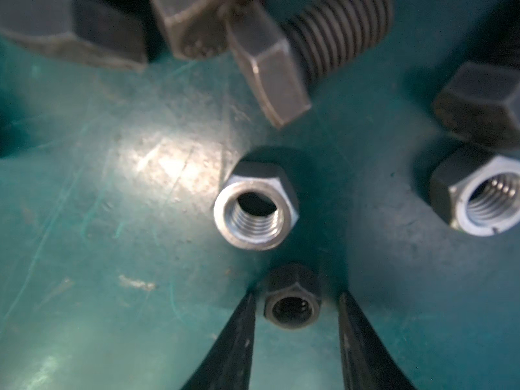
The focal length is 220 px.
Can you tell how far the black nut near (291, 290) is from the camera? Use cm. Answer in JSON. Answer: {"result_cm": 7.4}
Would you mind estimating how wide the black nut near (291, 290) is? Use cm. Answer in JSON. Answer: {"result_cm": 1.9}
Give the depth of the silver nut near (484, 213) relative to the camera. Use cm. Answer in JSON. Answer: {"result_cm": 6.8}
